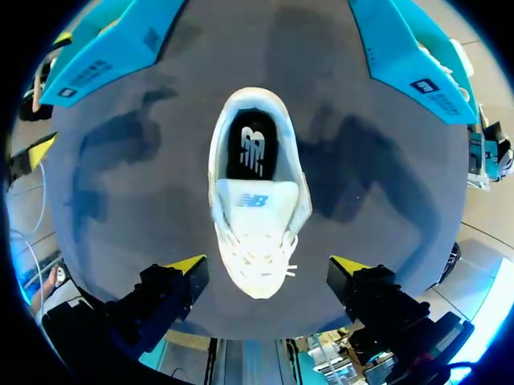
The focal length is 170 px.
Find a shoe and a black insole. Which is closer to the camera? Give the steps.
Shoe: pixel (259, 196), depth ≈ 14.0 cm
Black insole: pixel (252, 132), depth ≈ 18.9 cm
Depths: 14.0 < 18.9
Closer to the camera: shoe
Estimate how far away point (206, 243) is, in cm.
26.3
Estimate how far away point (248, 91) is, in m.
0.120
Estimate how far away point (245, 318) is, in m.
0.310
